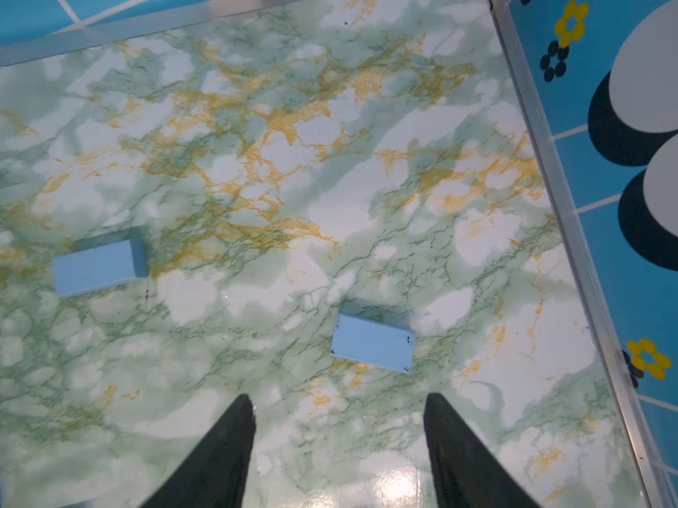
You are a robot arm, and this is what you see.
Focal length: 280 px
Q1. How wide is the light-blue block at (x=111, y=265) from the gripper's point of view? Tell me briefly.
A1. 30 mm

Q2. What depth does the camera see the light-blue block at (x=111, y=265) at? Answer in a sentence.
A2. It's 215 mm away.

